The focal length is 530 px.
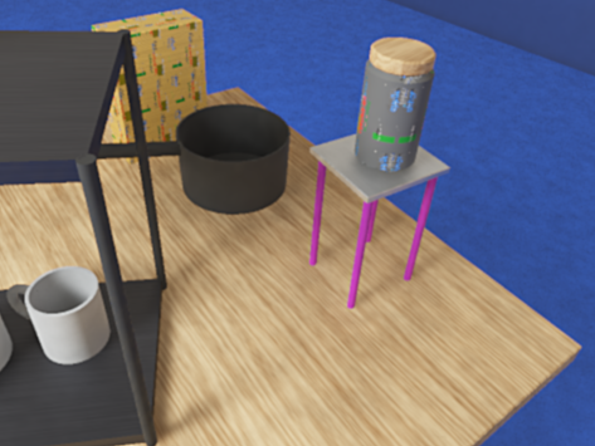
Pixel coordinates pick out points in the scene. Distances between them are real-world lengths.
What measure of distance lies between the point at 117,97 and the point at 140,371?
0.49m

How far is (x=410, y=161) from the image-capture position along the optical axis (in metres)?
0.57

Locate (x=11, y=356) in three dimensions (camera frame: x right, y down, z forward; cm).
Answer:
(-29.8, 13.8, 57.5)

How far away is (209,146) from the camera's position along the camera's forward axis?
0.89 metres

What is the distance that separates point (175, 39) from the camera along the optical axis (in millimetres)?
801

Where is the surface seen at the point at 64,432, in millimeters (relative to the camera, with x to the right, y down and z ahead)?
(-217, 195, 515)

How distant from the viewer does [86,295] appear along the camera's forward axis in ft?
1.96

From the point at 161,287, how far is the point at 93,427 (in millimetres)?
187

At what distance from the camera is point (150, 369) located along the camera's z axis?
0.57 meters

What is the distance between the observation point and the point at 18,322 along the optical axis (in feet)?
2.00

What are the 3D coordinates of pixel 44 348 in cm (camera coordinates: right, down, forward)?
(-26.1, 12.9, 56.8)

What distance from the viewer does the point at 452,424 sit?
55.5 centimetres

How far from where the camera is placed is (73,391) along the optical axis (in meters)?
0.55

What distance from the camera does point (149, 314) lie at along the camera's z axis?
62.4 cm
